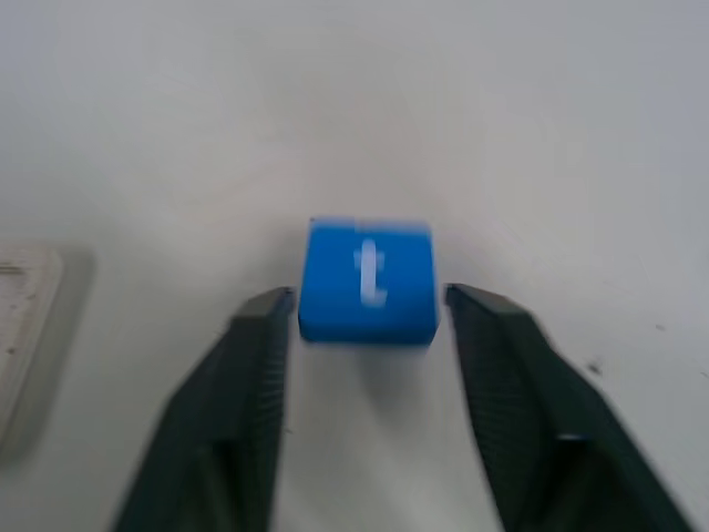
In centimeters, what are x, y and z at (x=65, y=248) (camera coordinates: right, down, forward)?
(-8.3, -0.5, 12.7)

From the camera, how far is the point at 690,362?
0.367 feet

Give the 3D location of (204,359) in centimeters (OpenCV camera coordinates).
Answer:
(-2.4, 1.6, 7.2)

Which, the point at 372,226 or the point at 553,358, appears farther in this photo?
the point at 372,226

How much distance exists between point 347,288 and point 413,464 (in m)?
0.042

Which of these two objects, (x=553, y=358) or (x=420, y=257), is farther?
(x=420, y=257)

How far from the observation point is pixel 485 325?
0.273 feet

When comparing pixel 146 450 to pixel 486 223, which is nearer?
pixel 146 450

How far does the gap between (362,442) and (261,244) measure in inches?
2.33

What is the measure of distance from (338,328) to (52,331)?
0.263 ft

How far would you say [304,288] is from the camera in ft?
0.342

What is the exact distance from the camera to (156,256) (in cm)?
12.8

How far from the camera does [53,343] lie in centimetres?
11.5

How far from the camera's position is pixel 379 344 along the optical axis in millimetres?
97

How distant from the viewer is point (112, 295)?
0.403ft

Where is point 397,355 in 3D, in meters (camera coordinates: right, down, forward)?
(0.012, 0.022, 0.107)

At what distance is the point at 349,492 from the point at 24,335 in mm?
89

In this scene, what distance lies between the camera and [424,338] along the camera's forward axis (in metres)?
0.097

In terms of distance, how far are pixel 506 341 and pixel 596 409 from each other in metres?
0.016

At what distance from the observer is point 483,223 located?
12.9 centimetres
